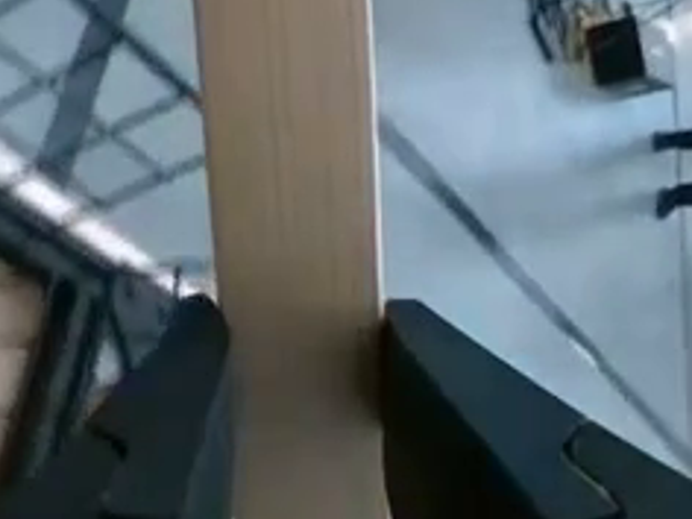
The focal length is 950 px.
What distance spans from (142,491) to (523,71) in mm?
3292

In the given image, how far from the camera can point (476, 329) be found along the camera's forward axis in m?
2.617

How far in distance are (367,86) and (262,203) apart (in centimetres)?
1.6

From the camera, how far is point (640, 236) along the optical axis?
12.899 ft

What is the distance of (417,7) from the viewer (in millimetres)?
2659

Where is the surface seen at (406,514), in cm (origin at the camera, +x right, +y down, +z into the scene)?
(0.5, 2.3, 9.2)

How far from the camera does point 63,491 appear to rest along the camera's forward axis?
0.064 metres

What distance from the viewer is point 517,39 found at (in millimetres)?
3266

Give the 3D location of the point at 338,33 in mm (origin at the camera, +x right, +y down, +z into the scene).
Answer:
(-1, -23, 94)

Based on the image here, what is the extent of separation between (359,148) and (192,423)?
3.6 cm

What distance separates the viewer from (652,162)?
4193mm

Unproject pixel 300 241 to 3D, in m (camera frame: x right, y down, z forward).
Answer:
(-0.005, -0.002, 0.099)

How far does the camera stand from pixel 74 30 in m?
1.552

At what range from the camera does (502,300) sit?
2777mm

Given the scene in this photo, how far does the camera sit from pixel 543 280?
9.935ft

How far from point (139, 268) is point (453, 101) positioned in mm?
2425
